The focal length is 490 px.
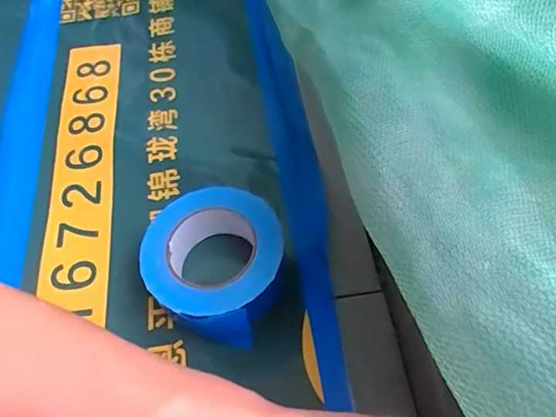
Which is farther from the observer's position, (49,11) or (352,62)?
(49,11)

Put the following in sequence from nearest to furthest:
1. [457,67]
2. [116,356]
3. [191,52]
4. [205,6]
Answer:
1. [116,356]
2. [457,67]
3. [191,52]
4. [205,6]

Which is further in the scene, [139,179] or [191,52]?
[191,52]

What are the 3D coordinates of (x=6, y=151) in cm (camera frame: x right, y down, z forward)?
(-31.4, -6.6, 56.4)

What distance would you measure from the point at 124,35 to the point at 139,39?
2.3cm

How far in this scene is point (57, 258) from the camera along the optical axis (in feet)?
1.571

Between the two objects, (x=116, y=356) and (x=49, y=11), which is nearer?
(x=116, y=356)

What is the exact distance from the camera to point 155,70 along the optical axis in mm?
620

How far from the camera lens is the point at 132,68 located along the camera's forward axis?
641mm

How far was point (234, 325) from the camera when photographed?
1.334 feet

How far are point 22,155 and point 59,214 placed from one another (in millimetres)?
104

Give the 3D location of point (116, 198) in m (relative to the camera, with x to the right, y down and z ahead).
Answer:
(-0.174, -0.011, 0.523)

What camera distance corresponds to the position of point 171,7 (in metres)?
0.685

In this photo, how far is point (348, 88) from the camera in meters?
0.298

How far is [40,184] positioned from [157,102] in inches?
6.37

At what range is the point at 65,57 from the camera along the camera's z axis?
646 mm

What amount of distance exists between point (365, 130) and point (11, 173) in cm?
44.2

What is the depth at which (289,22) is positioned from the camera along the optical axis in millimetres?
374

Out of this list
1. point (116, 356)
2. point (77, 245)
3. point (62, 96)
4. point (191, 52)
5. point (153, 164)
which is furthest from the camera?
point (191, 52)

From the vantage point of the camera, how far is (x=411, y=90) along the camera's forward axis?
292 millimetres

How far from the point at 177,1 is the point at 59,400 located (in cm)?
63.1

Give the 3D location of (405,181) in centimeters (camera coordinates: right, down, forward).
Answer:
(6.4, -1.4, 24.7)

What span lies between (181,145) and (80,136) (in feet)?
0.383
